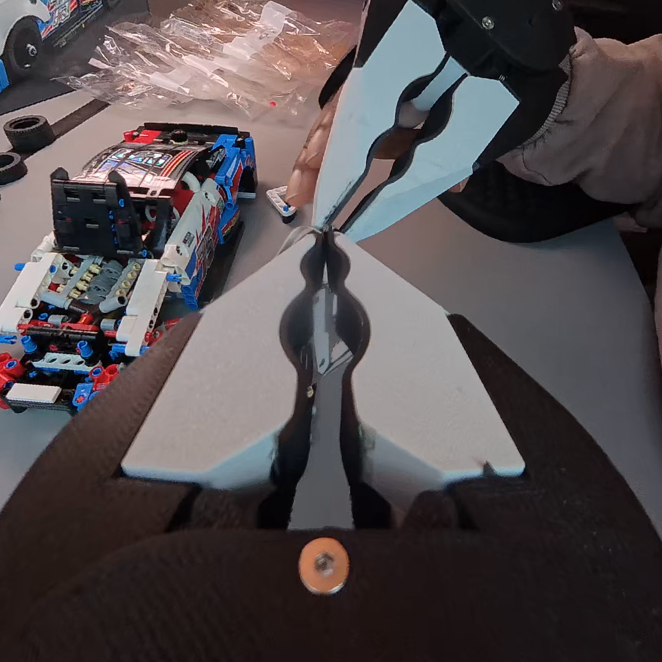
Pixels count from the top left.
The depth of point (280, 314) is 4 inches.
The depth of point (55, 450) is 3 inches.
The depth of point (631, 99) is 11 inches.
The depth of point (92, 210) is 9 inches.
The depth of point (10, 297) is 10 inches.
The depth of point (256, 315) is 4 inches.
